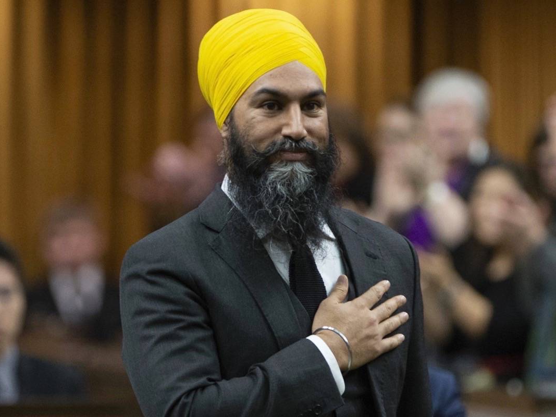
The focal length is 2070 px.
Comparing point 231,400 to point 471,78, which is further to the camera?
point 471,78

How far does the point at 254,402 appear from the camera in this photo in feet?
14.2

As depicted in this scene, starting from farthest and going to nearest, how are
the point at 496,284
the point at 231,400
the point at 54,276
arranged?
the point at 54,276 > the point at 496,284 > the point at 231,400

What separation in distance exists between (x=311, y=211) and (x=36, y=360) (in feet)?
14.0

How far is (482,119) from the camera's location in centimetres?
1030

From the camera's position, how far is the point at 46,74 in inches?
526

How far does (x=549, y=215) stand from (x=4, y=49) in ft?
13.3

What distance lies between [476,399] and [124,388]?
178cm

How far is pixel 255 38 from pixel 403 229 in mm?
4672

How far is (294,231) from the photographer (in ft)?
16.3

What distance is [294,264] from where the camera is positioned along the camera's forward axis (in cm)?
490

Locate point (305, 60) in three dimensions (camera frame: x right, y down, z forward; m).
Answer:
(0.06, -0.35, 4.84)

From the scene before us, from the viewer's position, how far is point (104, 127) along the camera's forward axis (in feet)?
45.0

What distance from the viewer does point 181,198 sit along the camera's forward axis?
406 inches

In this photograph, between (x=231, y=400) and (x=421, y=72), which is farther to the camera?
(x=421, y=72)

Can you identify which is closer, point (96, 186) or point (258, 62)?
point (258, 62)

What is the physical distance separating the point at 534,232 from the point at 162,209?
2372 millimetres

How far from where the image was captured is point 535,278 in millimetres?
9121

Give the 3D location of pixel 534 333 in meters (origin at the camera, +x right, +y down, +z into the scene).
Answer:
(1.15, 0.56, 9.26)

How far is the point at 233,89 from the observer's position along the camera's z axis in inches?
193

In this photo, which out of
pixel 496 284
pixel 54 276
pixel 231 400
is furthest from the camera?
pixel 54 276

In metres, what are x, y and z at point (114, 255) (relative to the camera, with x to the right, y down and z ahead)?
(-1.08, 0.31, 13.77)

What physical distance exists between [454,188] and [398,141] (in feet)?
1.31
